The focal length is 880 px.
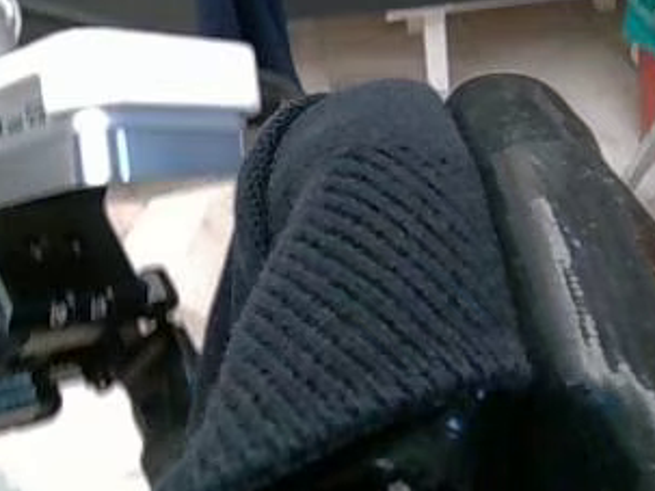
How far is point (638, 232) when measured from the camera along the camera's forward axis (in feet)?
0.225

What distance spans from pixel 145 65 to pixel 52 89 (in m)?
0.016

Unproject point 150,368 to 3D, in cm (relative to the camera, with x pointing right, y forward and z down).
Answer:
(-4.0, 20.4, 2.8)

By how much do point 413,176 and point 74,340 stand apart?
139mm

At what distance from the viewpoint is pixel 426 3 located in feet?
3.892

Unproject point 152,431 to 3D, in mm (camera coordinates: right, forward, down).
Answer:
(-40, 205, 42)

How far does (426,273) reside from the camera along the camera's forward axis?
2.40 inches

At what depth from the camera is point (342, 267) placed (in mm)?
62

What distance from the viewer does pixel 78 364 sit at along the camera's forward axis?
19.9 cm

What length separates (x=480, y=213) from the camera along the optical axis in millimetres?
64

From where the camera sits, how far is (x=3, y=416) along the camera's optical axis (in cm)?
18.2

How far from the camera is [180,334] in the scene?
0.207 m

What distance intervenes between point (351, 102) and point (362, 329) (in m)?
0.023

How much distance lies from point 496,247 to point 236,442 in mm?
24

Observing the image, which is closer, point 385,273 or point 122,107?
point 385,273

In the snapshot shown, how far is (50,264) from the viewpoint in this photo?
0.182 meters

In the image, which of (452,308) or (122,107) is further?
(122,107)

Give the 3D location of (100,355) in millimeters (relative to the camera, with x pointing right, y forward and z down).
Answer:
(-50, 198, 24)
